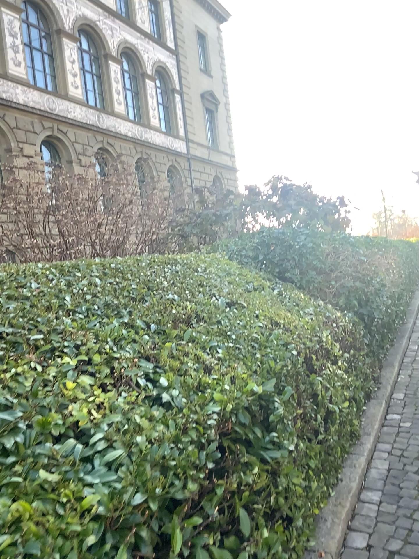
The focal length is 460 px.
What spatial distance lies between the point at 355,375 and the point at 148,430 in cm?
266

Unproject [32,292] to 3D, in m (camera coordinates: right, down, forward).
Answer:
(-0.87, 0.10, 2.30)

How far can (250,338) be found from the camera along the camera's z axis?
2566 millimetres

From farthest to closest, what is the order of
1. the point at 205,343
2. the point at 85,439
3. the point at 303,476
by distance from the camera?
the point at 303,476 > the point at 205,343 > the point at 85,439

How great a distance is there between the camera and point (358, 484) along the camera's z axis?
9.50ft

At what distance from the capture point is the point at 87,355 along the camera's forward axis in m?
1.87

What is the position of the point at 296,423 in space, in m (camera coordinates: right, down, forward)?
(0.49, 0.83, 2.57)

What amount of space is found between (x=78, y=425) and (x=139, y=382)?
1.14ft

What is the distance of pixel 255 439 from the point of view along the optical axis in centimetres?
204

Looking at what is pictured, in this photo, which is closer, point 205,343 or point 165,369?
point 165,369

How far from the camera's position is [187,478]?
1.54 m

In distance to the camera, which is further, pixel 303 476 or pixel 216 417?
pixel 303 476

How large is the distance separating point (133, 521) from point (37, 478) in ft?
0.97

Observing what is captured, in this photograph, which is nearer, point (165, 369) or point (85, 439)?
point (85, 439)

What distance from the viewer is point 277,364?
2.42m

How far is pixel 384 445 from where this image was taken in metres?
3.42

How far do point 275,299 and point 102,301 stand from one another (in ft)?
4.74

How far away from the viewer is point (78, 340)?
194 cm

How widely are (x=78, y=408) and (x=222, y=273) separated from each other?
7.36 ft

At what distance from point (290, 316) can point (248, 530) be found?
165cm

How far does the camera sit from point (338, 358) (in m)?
3.41

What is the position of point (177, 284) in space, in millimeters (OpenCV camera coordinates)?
(-219, 72, 3188)

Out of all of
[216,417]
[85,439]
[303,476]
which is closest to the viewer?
[85,439]
